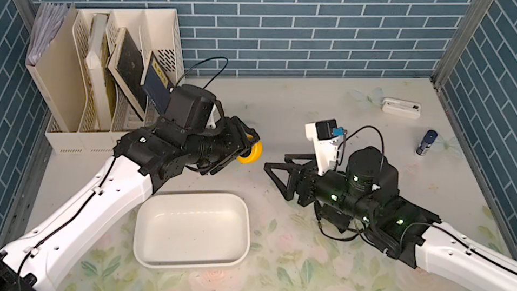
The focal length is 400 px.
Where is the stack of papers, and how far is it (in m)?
(50, 17), 0.944 m
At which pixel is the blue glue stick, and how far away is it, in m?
(431, 135), 0.992 m
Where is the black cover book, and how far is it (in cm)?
(126, 66), 100.9 cm
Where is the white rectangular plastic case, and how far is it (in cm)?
(406, 108), 113.8 cm
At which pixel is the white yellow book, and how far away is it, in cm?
(100, 62), 89.8 cm
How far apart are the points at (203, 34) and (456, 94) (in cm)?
78.1
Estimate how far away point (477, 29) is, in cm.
109.5
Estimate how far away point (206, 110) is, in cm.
59.9
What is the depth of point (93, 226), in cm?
47.2
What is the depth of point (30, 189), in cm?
102.4
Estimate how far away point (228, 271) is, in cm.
86.2
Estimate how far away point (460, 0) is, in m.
1.064
